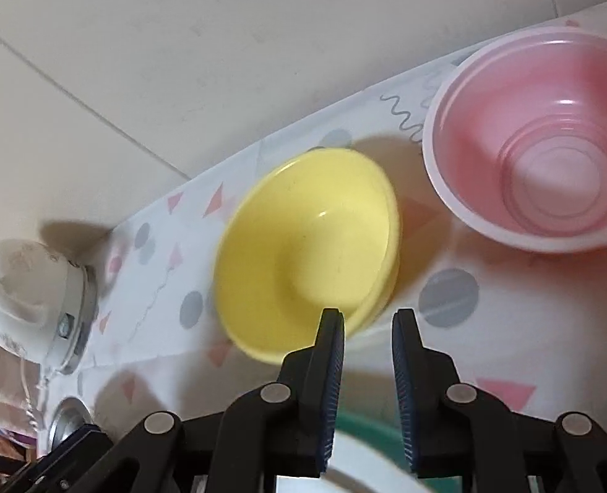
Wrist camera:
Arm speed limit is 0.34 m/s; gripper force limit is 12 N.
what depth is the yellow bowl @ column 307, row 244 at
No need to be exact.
~236 millimeters
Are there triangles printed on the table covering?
Yes, there are triangles.
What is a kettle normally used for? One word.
Boiling
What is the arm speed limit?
The arm speed limit is 0.34 m/s.
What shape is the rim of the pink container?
The rim of the pink container is round.
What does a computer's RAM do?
Holds data temporarily while in use
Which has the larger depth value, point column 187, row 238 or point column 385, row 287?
point column 187, row 238
